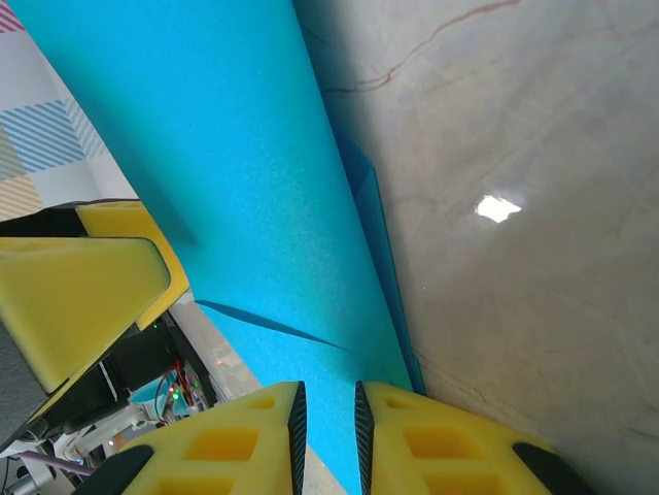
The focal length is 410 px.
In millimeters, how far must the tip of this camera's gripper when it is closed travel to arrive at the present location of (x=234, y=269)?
45

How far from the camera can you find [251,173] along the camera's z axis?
82 millimetres

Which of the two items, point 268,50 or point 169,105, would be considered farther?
point 169,105

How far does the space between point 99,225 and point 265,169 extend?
0.379ft

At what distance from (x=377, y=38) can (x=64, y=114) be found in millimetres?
656

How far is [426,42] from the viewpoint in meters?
0.05

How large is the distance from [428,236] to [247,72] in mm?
41

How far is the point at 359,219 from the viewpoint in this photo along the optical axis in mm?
76

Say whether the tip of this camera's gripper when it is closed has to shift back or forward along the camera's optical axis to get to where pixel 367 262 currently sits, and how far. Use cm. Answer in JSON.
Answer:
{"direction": "back", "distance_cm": 1.8}

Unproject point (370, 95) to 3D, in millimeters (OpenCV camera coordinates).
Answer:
(7, -24, 63)

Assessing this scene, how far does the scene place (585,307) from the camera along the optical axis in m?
0.05

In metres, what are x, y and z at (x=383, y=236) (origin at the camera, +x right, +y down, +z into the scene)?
(0.011, -0.002, 0.073)

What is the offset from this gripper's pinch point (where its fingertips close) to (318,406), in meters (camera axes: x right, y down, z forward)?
(-0.003, 0.012, 0.029)

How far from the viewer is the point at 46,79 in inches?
21.40

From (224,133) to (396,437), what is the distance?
64 millimetres

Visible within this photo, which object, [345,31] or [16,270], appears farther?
[16,270]

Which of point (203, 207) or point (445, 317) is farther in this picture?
point (203, 207)

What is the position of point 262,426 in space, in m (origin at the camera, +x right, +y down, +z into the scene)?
(-0.011, 0.030, 0.069)

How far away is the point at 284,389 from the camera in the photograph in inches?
3.30

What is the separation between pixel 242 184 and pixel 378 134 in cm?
3.4

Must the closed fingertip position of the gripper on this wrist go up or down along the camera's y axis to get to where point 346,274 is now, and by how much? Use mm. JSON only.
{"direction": "up", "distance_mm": 30}

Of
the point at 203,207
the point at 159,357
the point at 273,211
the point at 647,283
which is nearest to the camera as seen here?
the point at 647,283

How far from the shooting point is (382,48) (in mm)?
58

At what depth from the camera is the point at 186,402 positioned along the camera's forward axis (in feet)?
1.51

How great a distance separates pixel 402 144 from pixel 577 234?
1.08 inches

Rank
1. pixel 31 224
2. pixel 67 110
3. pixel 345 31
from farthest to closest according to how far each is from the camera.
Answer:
pixel 67 110
pixel 31 224
pixel 345 31

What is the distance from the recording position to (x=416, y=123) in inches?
2.28
